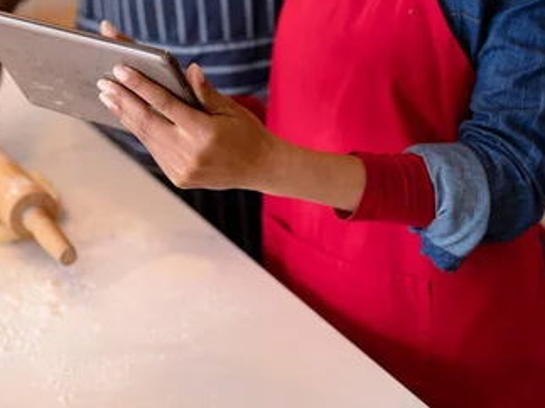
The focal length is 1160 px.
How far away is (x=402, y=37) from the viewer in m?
1.08

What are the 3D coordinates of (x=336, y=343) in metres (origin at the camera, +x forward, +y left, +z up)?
(1.02, -0.06, -0.12)

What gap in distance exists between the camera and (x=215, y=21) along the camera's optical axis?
4.39 feet

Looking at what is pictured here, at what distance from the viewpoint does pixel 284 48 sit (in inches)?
47.2

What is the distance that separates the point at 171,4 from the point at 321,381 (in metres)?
0.57

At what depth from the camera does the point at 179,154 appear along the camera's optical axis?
859mm

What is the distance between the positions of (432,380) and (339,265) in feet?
0.48

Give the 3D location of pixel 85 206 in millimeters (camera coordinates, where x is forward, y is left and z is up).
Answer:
(1239, 202, -3)

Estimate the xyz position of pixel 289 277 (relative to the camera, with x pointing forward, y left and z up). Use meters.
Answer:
(1.24, -0.02, -0.08)

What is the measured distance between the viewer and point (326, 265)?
3.85 feet

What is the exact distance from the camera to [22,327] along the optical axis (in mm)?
1026

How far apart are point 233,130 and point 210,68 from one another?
1.69 feet

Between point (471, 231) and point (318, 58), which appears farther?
point (318, 58)

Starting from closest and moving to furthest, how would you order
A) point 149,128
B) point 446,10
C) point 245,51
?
point 149,128 < point 446,10 < point 245,51

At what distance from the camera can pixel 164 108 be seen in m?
0.85

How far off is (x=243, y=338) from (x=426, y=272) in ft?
0.70

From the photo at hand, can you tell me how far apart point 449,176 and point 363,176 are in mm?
72

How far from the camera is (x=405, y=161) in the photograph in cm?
95

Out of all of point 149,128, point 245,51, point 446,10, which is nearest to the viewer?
point 149,128

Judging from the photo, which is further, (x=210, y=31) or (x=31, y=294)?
(x=210, y=31)

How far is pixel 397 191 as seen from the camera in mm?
937

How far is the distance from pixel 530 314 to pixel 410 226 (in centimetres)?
25

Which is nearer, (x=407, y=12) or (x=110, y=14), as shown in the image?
(x=407, y=12)
